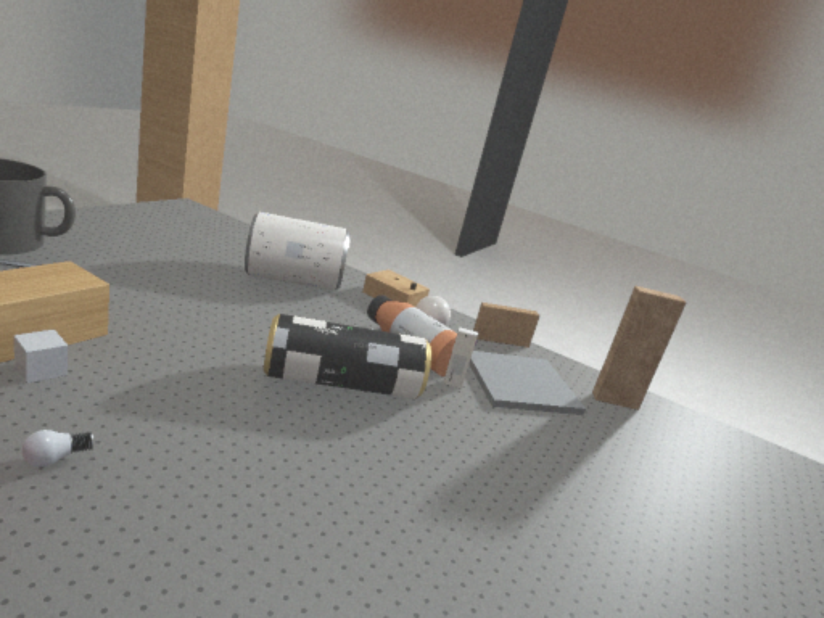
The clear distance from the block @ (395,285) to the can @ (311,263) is 2.9 cm.
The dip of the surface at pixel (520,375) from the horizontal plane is 0 deg.
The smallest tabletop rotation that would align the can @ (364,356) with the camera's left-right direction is 5 deg.
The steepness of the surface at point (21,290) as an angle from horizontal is 1 deg.
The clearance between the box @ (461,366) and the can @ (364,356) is 2.8 cm.
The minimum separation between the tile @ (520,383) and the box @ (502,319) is 4.1 cm.
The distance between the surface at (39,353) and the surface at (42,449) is 10.1 cm.
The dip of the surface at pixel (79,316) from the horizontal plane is 90 deg.
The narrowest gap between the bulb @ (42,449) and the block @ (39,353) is 7.9 cm.
